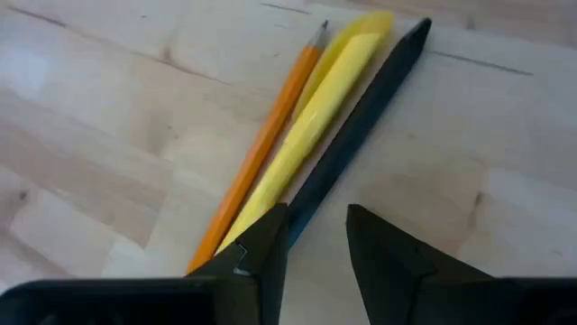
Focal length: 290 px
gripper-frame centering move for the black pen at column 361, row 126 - right by 1.7 cm, up by 3.0 cm
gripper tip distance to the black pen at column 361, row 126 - 3.9 cm
